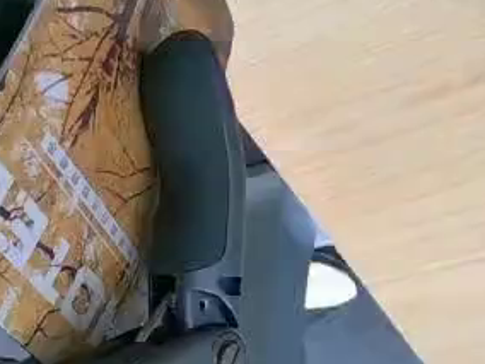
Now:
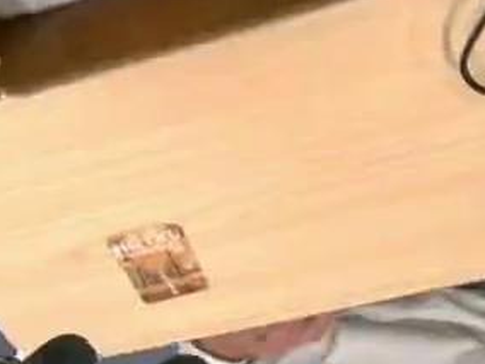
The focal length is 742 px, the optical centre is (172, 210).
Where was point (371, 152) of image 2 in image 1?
out of view
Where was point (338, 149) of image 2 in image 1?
out of view
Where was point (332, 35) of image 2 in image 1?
out of view
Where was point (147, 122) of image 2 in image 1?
out of view
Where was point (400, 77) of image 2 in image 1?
out of view
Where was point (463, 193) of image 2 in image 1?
out of view
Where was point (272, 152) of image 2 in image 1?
out of view
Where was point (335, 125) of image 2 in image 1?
out of view
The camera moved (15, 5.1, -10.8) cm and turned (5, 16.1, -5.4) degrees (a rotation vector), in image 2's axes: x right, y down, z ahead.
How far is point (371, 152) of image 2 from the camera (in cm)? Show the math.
Match in image 1: out of view, so can't triangulate
Depth by eye ≈ 46.8 cm
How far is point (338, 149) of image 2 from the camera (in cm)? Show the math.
Match in image 1: out of view, so can't triangulate
Depth by eye ≈ 46.4 cm
